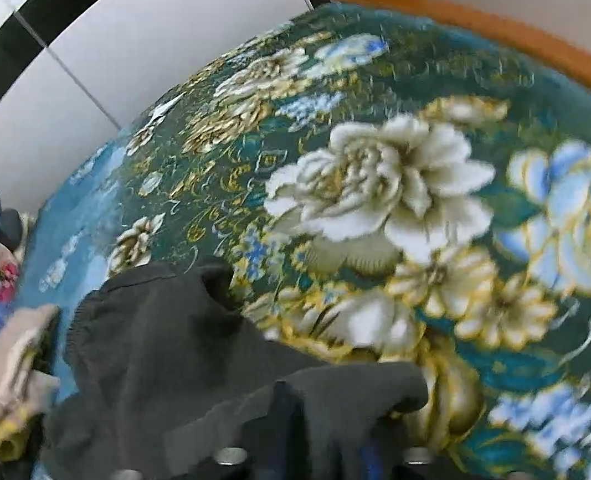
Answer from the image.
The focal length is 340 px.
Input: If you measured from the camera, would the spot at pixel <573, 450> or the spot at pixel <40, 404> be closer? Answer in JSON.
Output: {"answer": "spot at pixel <573, 450>"}
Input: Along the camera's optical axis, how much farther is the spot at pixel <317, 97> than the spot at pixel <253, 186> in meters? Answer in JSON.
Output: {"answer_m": 0.078}
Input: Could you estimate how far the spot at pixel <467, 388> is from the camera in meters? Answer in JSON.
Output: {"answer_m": 0.212}
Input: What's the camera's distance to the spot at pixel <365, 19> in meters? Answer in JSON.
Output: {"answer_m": 0.741}
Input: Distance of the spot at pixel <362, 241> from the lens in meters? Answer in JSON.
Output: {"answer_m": 0.340}
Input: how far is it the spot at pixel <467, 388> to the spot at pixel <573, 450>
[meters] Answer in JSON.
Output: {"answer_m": 0.101}
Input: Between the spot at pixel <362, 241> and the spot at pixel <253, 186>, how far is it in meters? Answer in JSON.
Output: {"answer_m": 0.210}
